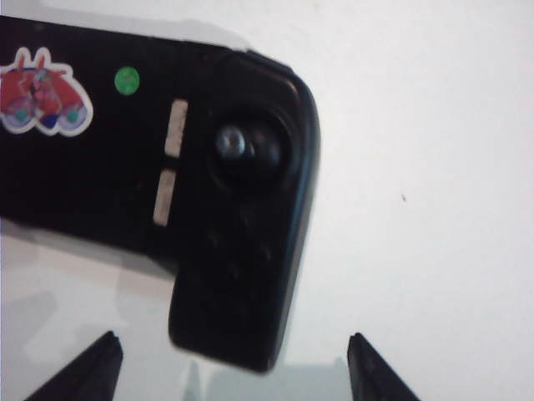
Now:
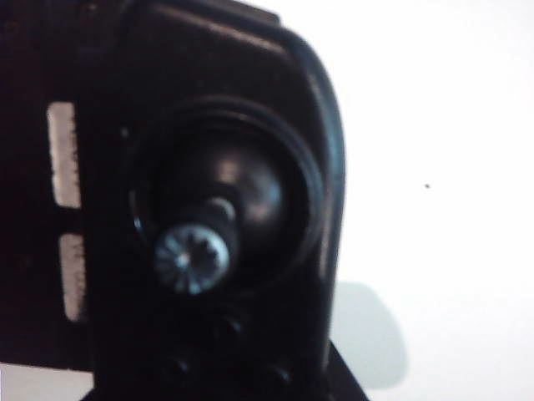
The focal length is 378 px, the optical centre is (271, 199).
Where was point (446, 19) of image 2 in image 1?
[441, 87]
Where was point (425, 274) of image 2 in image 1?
[412, 254]
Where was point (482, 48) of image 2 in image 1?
[463, 106]
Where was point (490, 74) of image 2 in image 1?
[466, 124]
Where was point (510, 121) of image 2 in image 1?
[477, 155]
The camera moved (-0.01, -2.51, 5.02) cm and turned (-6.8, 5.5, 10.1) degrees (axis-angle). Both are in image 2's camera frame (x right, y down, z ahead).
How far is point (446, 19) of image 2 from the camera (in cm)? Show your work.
Same point in image 1: (441, 87)
Lens distortion: small
Without the rotation = (441, 87) rotated by (6.8, -5.5, -10.1) degrees = (380, 16)
Shift in x = 380 - 446 = -66 px
Pixels from centre = 380 - 271 = 109 px
Depth = (focal length * move right - pixels from centre * move ahead) / shift = (378 * (-0.01) - 109 * 5.02) / (-66) = (-3.78 - 547.18) / (-66) = -550.96 / (-66) = 8.3 cm
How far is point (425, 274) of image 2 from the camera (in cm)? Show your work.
Same point in image 1: (412, 254)
Lens distortion: small
Without the rotation = (412, 254) rotated by (6.8, -5.5, -10.1) degrees = (375, 187)
Shift in y = 187 - 274 = -87 px
Pixels from centre = 187 - 199 = -12 px
Depth = (focal length * move down - pixels from centre * move ahead) / shift = (378 * (-2.51) - (-12) * 5.02) / (-87) = (-948.78 - (-60.24)) / (-87) = -888.54 / (-87) = 10.2 cm
